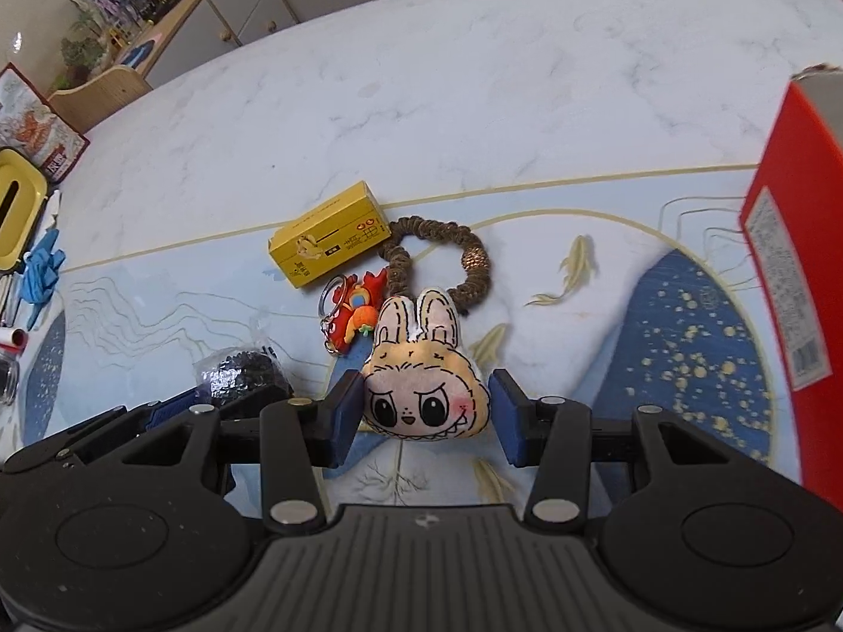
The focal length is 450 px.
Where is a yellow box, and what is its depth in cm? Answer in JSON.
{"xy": [348, 224], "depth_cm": 25.6}
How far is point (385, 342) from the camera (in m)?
0.144
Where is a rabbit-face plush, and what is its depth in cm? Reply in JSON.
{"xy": [424, 388], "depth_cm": 13.2}
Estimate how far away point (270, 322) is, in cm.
28.1
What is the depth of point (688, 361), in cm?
19.2
